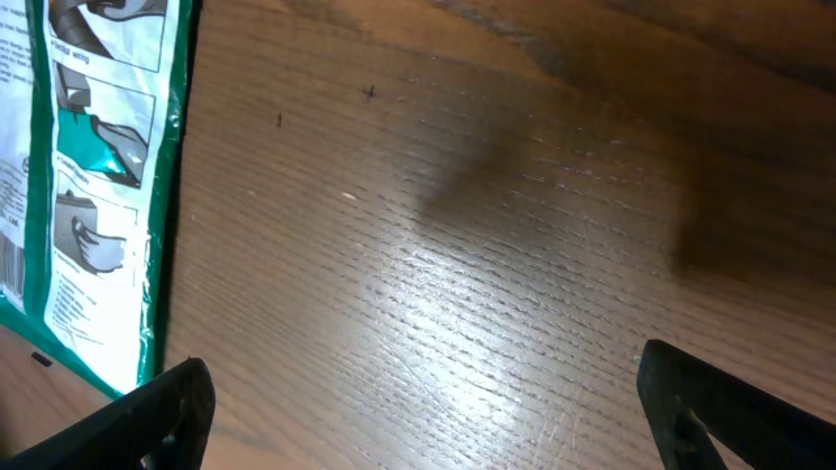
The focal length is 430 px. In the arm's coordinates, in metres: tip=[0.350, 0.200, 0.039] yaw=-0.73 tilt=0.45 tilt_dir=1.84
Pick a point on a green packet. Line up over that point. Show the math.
Green packet: pixel (94, 52)
Spot straight below the gripper: (471, 312)
Offset right in the picture ≈ -0.142 m
Offset up in the picture ≈ 0.088 m
Picture right, in the arm's axes = (cos(yaw), sin(yaw)) = (cos(-0.73), sin(-0.73)) = (0.745, -0.667)
Picture up, in the arm's axes = (-sin(yaw), cos(yaw)) = (0.667, 0.745)
Move = offset right · picture right + offset up · picture up = -0.142 · (0.745, -0.667) + 0.088 · (0.667, 0.745) = (-0.047, 0.160) m
Target = tip + move = (0.350, 0.200) + (-0.047, 0.160) = (0.303, 0.360) m
Length of the move = √((-0.047)² + 0.160²) = 0.167 m
Already lined up (within 0.02 m)? 0.167 ≥ 0.02, so no
